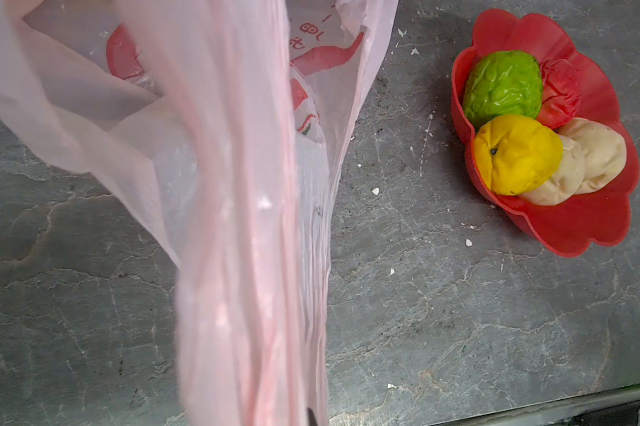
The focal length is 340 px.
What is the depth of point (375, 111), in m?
0.339
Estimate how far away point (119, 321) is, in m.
0.231
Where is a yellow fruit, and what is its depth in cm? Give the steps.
Position in the image: (516, 147)
Opposite edges: (506, 114), (531, 189)
Apparent size = sqrt((531 - 506)**2 + (189 - 114)**2) = 79 px
Actual size ~ 6.6 cm
Distance = focal length * actual size / apparent size = 340 * 6.6 / 79 = 28.4 cm
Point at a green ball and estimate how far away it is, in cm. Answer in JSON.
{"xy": [502, 88], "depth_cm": 31.7}
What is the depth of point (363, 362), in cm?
28.2
